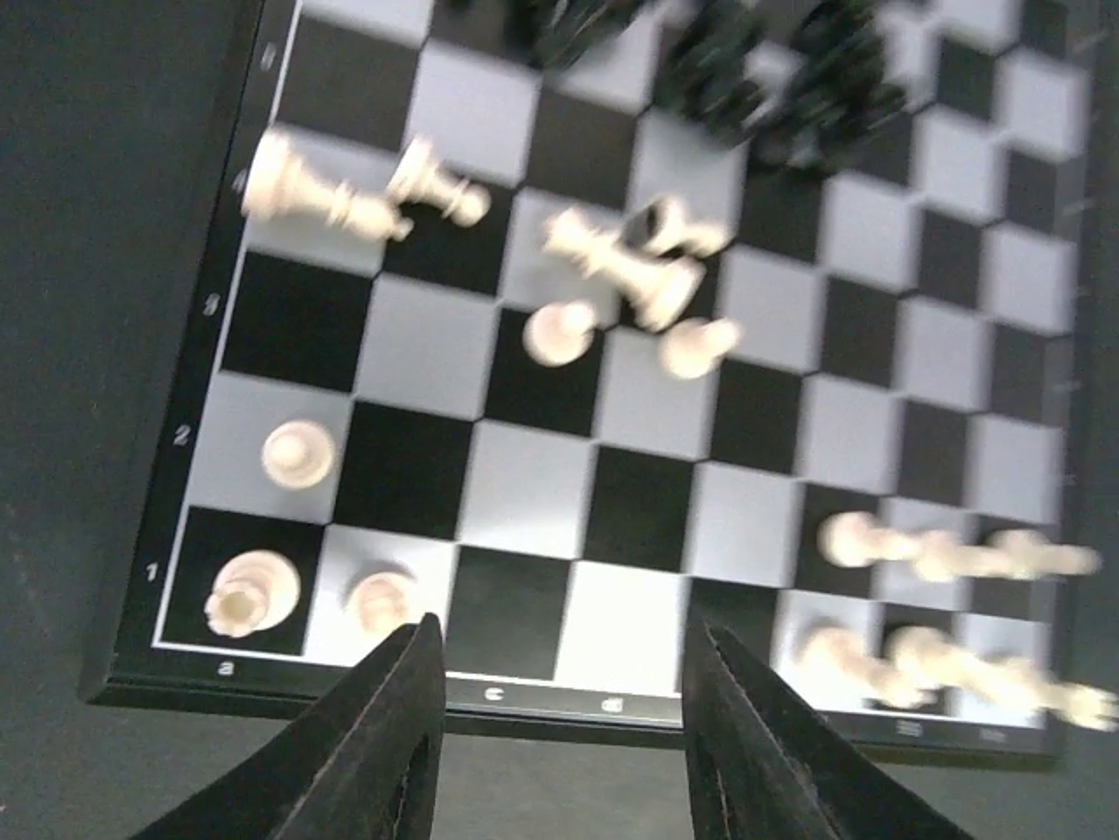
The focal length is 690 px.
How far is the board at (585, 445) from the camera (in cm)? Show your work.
Physical size ≈ 19.0 cm
Opposite edges: (571, 738), (605, 46)
Size in the image = sqrt((605 - 571)^2 + (738 - 46)^2) = 693 px
Distance from the camera = focal length * physical size / size in the image = 690 * 19.0 / 693 = 18.9 cm
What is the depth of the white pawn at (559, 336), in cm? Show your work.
Physical size ≈ 1.6 cm
Opposite edges: (559, 303), (559, 364)
Size in the image = 364 - 303 = 61 px
Distance from the camera = focal length * physical size / size in the image = 690 * 1.6 / 61 = 18.1 cm
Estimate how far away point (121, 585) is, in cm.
15.3
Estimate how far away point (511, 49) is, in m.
0.19
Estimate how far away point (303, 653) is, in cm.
16.1
